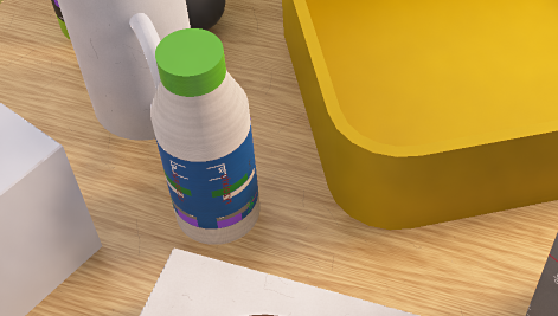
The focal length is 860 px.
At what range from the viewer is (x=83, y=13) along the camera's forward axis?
43.9cm

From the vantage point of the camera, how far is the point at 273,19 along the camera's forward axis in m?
0.571

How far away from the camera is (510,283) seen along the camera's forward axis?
437 mm

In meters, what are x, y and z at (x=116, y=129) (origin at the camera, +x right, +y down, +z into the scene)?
(-0.094, -0.016, 0.508)

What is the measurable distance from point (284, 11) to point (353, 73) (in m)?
0.057

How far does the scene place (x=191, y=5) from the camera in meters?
0.535

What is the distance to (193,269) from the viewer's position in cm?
40.1

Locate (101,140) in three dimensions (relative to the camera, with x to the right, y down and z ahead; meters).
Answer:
(-0.104, -0.010, 0.512)

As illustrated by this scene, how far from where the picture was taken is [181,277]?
0.399m

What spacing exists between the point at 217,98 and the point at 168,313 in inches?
3.90

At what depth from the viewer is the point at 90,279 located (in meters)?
0.452

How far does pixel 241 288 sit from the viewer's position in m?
0.394

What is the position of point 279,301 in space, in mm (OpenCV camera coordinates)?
(0, 65, 388)

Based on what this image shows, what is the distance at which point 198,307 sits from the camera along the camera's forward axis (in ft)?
1.275
